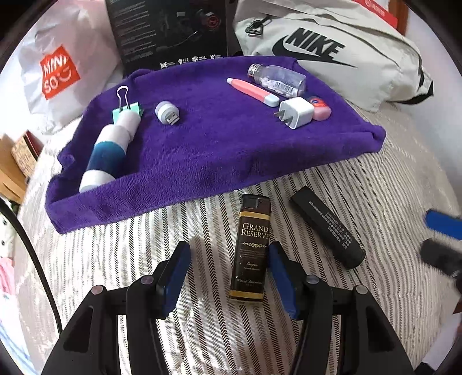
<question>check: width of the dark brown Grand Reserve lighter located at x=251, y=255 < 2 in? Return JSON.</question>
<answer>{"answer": true}</answer>
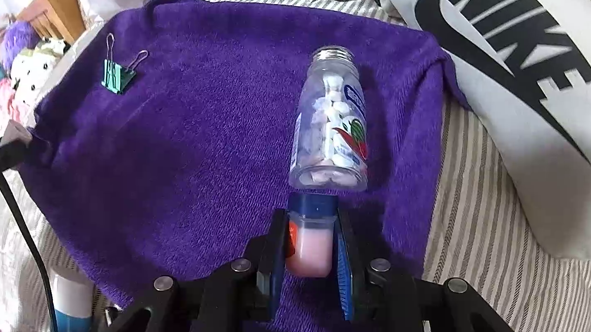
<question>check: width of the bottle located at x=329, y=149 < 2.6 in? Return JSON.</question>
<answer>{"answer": true}</answer>
